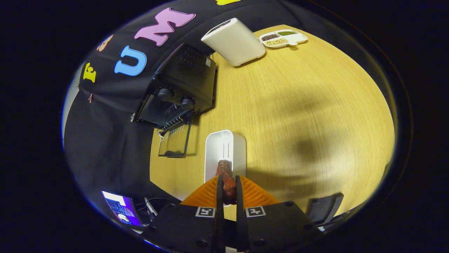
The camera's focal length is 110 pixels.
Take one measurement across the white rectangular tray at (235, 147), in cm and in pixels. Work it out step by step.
Physical span ≈ 8.1 cm
Edge pixels: (205, 156), (246, 156)
Span in the image = 246 - 205 = 41 px
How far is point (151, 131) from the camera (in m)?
1.033
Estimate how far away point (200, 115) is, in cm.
37.4
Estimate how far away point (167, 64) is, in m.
0.212
